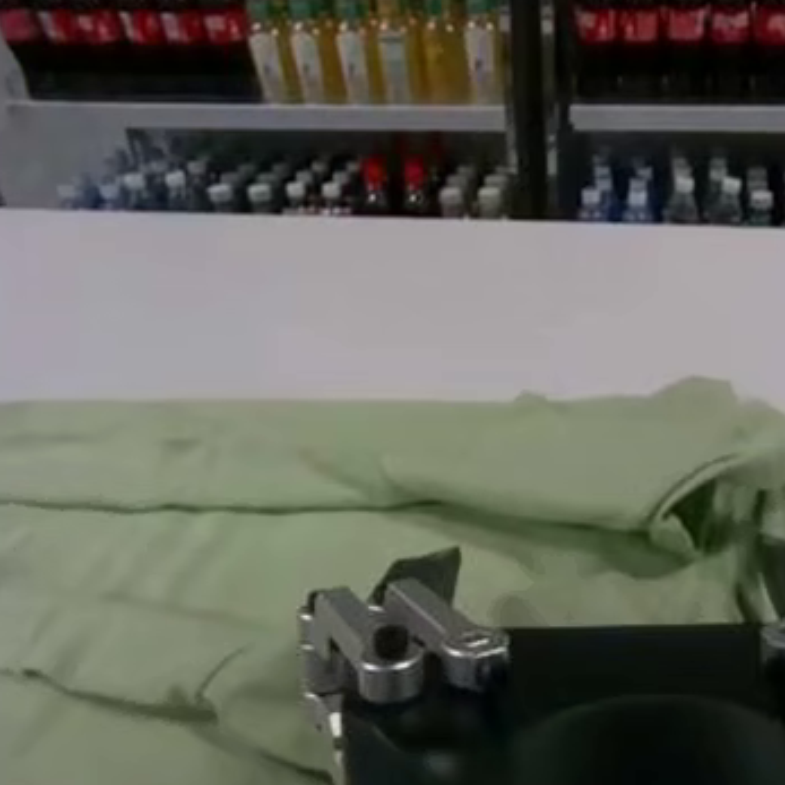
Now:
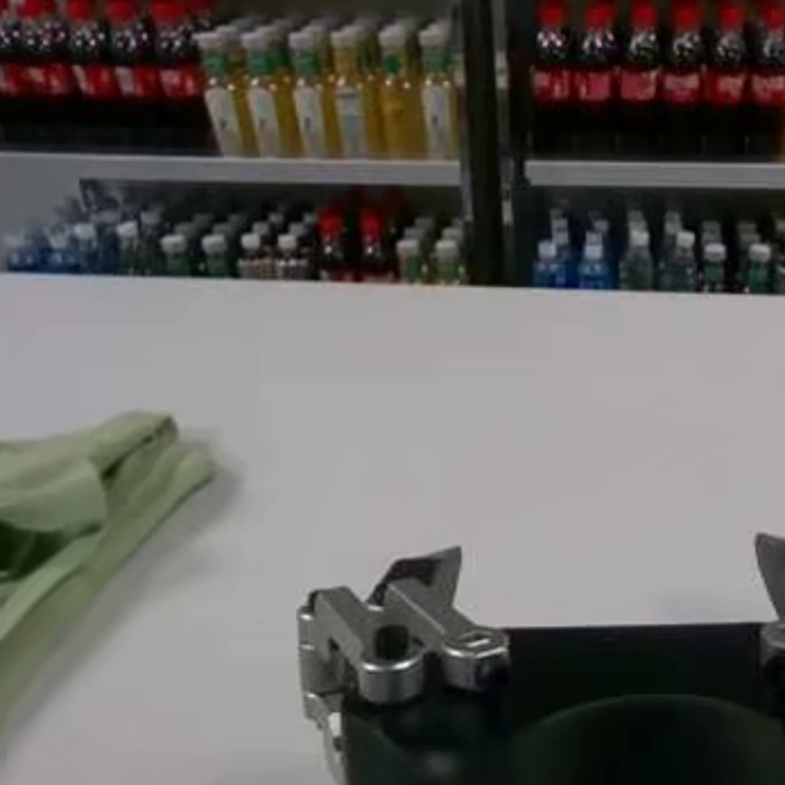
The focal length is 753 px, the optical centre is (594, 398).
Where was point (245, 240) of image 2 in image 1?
[289, 189]
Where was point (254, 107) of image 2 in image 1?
[298, 53]
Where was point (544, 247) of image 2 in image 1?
[587, 195]
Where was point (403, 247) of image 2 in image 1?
[446, 195]
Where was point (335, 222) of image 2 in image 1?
[378, 171]
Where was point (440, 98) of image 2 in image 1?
[483, 41]
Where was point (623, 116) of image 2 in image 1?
[669, 57]
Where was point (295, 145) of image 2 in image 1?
[338, 92]
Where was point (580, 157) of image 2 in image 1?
[625, 100]
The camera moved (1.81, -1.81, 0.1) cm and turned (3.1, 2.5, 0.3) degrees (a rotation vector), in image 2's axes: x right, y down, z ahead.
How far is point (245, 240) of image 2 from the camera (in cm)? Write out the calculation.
Match in image 1: (289, 189)
Lens distortion: small
Without the rotation = (289, 189) rotated by (-3.1, -2.5, -0.3) degrees = (253, 230)
Disparity in y = 230 - 240 = -10 px
Pixels from centre = 230 - 398 = -168 px
Depth = (focal length × move down - pixels from centre × move ahead) / disparity = (753 × (-1.81) - (-168) × 0.1) / (-10) = (-1362.93 - (-16.8)) / (-10) = -1346.13 / (-10) = 134.6 cm
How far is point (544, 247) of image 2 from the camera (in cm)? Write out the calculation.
Match in image 1: (587, 195)
Lens distortion: small
Without the rotation = (587, 195) rotated by (-3.1, -2.5, -0.3) degrees = (553, 238)
Disparity in x = 553 - 544 = 9 px, too small to triangulate
Depth by eye ≈ 134.7 cm
